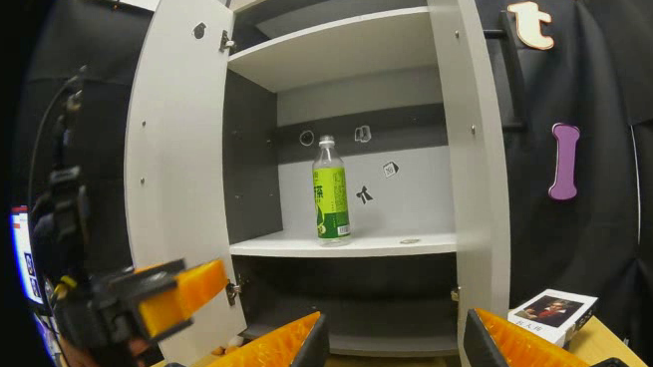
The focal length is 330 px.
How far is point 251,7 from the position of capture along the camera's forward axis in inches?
23.91

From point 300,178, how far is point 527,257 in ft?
2.516

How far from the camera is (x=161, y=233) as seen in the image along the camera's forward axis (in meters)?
0.458

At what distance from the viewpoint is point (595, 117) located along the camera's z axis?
33.09 inches

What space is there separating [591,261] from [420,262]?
73.1 cm

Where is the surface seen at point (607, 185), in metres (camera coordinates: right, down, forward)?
(1.014, -0.002, 0.820)

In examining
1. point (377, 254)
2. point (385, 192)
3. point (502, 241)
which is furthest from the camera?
point (385, 192)

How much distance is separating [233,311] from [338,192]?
1.160ft

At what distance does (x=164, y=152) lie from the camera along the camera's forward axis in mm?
483

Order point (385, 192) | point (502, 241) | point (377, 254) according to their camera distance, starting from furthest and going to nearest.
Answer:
point (385, 192) → point (377, 254) → point (502, 241)

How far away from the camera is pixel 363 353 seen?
461 millimetres

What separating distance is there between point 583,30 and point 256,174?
1.461 metres

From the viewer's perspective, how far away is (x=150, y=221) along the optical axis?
0.440 meters

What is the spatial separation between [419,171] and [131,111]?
582mm

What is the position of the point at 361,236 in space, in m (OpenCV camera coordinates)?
(0.066, 0.118, 0.607)

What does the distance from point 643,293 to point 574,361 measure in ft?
4.562

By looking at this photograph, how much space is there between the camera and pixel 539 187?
0.844m

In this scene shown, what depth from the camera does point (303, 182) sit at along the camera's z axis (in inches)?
31.16

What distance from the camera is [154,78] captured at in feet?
1.479

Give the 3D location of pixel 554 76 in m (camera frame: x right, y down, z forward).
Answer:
(0.791, -0.459, 0.857)

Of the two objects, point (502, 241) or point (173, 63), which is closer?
point (502, 241)

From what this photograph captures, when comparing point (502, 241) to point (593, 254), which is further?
point (593, 254)
